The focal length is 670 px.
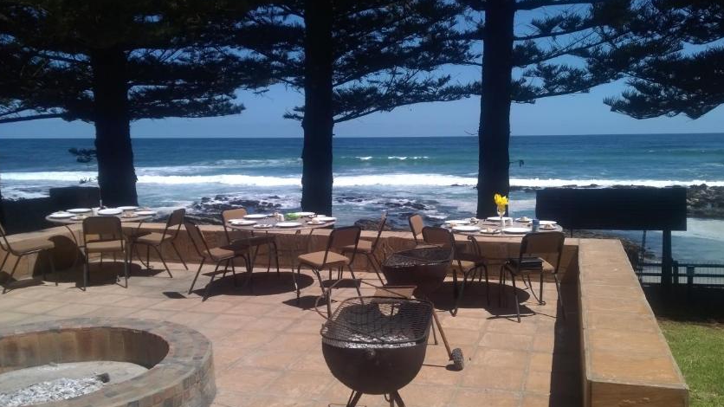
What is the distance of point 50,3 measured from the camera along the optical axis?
280 inches

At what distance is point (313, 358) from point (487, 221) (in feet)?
7.05

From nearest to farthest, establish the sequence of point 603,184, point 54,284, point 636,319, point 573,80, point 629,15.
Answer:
point 636,319 → point 54,284 → point 629,15 → point 573,80 → point 603,184

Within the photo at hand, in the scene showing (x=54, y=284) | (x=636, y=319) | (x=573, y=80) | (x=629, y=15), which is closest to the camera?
(x=636, y=319)

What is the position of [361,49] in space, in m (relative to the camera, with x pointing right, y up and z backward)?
(-0.01, 2.55, -11.10)

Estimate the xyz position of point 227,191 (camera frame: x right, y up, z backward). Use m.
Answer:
(-5.59, 0.49, -27.87)

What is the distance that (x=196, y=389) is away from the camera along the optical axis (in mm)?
2867

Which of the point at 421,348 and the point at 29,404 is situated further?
the point at 29,404

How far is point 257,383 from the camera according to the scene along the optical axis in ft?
10.8

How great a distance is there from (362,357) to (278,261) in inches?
151

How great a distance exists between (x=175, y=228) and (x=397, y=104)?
6.48 metres

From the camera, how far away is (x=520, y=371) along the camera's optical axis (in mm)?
3443

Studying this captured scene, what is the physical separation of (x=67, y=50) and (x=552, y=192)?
24.7 ft

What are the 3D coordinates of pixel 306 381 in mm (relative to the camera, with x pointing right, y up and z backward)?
(-276, -879, -3313)

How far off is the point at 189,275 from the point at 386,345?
4078mm

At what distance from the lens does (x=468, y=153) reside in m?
39.5

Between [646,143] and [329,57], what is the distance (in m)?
42.8

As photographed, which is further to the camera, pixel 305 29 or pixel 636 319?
pixel 305 29

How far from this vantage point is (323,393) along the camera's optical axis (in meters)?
3.15

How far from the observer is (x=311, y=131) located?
367 inches

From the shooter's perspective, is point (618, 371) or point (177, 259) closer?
point (618, 371)

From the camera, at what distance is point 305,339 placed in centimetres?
399

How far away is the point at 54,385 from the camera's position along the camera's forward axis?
3.14 m
